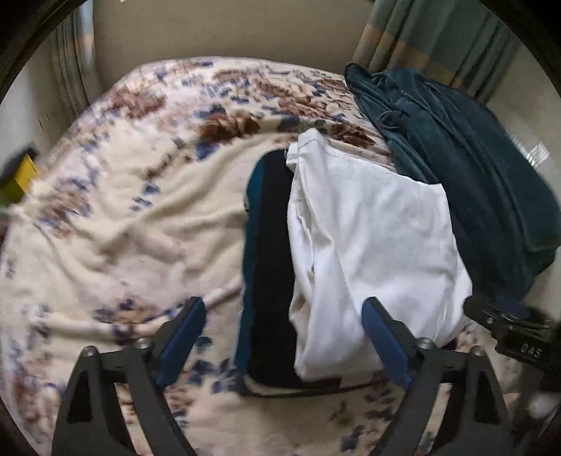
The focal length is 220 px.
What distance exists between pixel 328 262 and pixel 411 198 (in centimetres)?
12.9

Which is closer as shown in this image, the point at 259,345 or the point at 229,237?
the point at 259,345

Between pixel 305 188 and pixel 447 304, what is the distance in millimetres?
167

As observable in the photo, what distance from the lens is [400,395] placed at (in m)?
0.243

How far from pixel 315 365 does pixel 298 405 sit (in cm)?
18.1

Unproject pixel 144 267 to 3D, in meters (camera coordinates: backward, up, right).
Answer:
(-0.267, -0.047, -0.207)

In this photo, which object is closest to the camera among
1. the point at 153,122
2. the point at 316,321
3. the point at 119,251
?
the point at 316,321

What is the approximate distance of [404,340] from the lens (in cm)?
8.0

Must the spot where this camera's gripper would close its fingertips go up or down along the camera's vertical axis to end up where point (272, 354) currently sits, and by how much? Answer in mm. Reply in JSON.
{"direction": "down", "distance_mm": 65}

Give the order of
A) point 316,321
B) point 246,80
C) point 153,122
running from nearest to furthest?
point 316,321 → point 153,122 → point 246,80

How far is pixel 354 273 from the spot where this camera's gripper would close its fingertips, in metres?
0.055

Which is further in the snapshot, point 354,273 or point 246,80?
point 246,80

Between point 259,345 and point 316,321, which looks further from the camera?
point 259,345

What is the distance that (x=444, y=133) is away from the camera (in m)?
0.407

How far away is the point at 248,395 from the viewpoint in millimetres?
220

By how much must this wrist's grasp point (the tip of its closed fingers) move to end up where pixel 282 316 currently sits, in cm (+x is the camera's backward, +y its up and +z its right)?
(-3.8, -3.2, -0.1)

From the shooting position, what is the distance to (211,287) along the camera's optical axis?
278mm

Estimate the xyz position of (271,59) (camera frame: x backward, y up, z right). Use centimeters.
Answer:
(-82.4, 90.9, -6.3)

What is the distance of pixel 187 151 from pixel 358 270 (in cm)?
39.6

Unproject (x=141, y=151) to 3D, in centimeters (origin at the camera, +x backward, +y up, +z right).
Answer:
(-36.4, 18.3, -31.1)

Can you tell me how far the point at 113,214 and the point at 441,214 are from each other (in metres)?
0.487

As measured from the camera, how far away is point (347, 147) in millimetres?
472

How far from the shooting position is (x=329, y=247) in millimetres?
150

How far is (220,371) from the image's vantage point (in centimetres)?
22.8

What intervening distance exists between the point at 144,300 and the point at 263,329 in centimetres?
19.1

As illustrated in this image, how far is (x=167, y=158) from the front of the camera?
365 mm

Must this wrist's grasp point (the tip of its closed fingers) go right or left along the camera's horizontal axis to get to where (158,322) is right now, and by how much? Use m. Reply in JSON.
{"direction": "left", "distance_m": 0.162}
